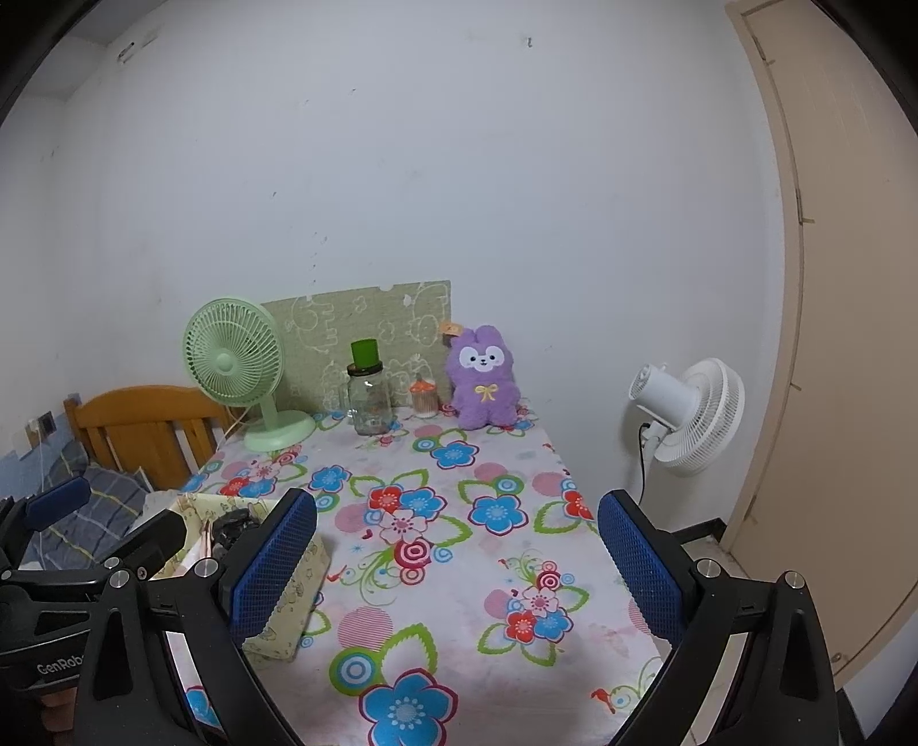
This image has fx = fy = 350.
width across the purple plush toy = 12.2cm.
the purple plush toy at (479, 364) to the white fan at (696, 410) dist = 49.3cm.
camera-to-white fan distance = 64.7cm.
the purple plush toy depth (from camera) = 70.3cm.
